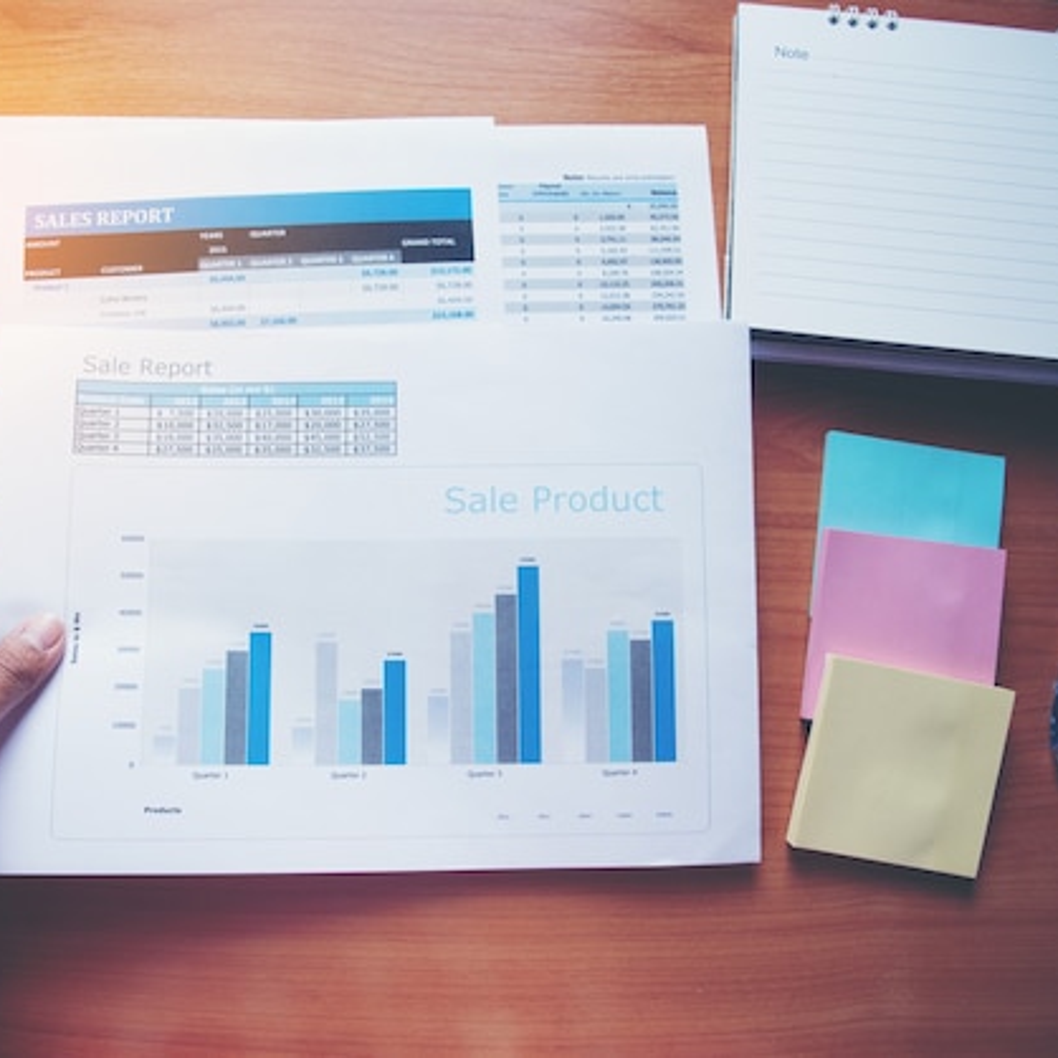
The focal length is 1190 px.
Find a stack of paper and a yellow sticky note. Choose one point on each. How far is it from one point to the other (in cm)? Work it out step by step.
Stack of paper: pixel (312, 489), depth: about 46.8 cm
Yellow sticky note: pixel (902, 768), depth: about 46.5 cm
Difference across the image: about 25.5 cm
Depth difference = 46.8 - 46.5 = 0.3 cm
Total distance = sqrt(difference across the image^2 + depth difference^2) = sqrt(25.5^2 + 0.3^2) = 25.5 cm
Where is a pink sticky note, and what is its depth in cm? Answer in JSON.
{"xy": [904, 608], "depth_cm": 47.4}
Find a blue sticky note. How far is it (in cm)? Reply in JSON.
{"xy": [909, 492], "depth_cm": 48.3}
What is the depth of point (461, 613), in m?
0.465
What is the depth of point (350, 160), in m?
0.492
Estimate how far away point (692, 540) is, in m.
0.470
